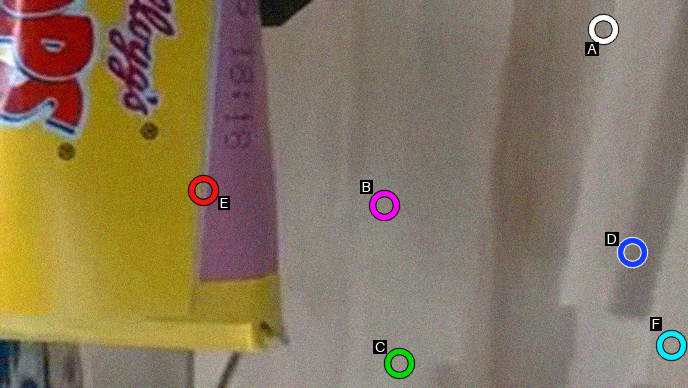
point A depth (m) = 0.410
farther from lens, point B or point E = point B
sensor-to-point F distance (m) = 0.470
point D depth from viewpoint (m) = 0.453
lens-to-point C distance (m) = 0.501
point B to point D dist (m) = 0.126
